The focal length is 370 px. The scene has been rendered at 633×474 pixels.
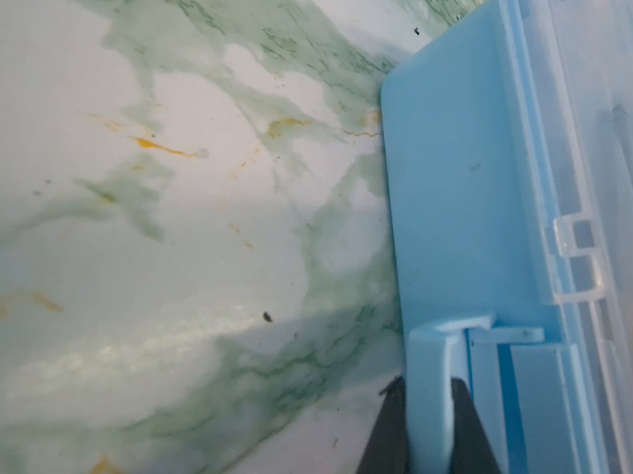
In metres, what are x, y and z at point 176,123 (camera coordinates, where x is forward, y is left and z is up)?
(0.117, 0.037, 0.031)

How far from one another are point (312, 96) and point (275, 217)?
0.155ft

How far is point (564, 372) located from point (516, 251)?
31 millimetres

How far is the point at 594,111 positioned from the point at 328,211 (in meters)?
0.092

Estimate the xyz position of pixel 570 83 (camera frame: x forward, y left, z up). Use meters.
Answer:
(0.086, -0.070, 0.039)

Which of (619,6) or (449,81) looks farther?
(449,81)

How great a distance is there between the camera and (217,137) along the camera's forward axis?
122 mm

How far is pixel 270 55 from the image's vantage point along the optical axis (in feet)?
0.444

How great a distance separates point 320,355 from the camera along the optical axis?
13.1 centimetres

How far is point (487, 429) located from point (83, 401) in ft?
0.312

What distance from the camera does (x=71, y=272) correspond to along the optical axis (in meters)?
0.102

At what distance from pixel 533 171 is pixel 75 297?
113mm

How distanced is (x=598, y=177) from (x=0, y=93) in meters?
0.139

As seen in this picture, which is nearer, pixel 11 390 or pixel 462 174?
pixel 11 390

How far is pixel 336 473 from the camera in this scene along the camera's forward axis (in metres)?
0.129

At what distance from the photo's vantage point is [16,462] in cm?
9.6

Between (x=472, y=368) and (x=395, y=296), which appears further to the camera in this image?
(x=395, y=296)

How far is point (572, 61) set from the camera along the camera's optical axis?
0.282ft

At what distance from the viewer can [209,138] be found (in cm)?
12.1

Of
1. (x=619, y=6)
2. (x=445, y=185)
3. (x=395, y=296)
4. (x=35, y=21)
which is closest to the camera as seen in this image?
(x=619, y=6)

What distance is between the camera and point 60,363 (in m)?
0.100

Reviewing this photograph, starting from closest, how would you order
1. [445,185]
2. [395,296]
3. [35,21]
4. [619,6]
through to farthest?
[619,6], [35,21], [445,185], [395,296]

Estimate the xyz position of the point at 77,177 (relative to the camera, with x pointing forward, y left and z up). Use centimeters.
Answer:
(10.4, 5.2, 1.4)
